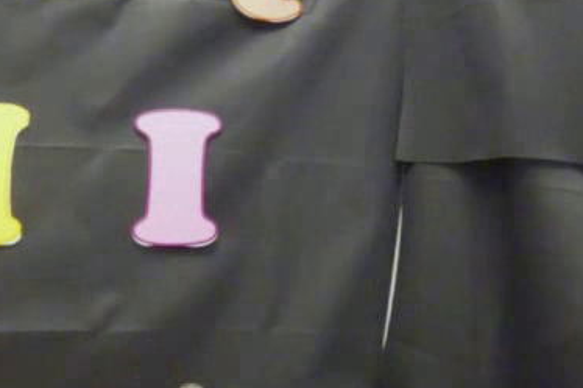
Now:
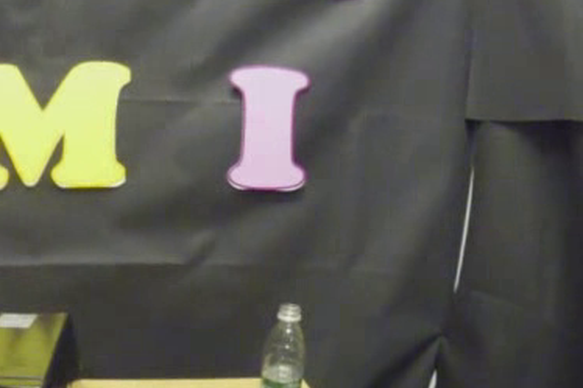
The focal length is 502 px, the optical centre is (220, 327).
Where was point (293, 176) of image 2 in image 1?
[204, 231]
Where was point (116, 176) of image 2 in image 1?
[10, 233]
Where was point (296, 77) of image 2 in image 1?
[207, 119]
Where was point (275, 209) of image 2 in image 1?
[184, 267]
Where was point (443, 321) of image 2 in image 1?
[372, 381]
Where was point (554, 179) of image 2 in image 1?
[491, 223]
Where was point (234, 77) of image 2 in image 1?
[140, 121]
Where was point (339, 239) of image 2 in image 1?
[255, 297]
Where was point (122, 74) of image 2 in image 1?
[20, 117]
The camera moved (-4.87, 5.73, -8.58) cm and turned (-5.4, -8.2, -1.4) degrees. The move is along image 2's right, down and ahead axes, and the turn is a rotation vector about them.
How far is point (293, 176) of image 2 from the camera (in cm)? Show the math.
In image 1: (204, 231)
Lens distortion: too large to triangulate
Estimated depth ≈ 102.8 cm
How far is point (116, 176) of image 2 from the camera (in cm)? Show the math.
In image 1: (10, 233)
Lens distortion: too large to triangulate
Estimated depth ≈ 98.5 cm
